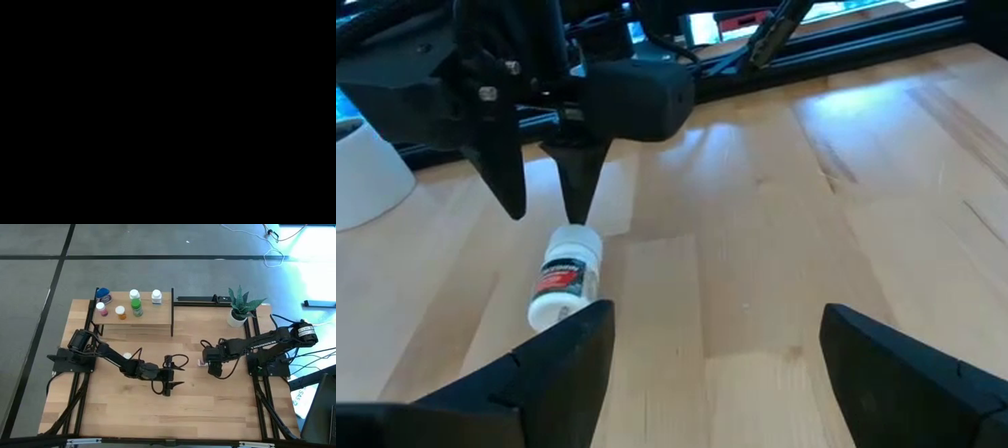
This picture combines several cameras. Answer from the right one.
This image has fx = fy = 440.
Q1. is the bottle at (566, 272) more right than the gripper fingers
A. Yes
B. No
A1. B

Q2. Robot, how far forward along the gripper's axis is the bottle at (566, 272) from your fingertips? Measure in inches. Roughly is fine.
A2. 5 inches

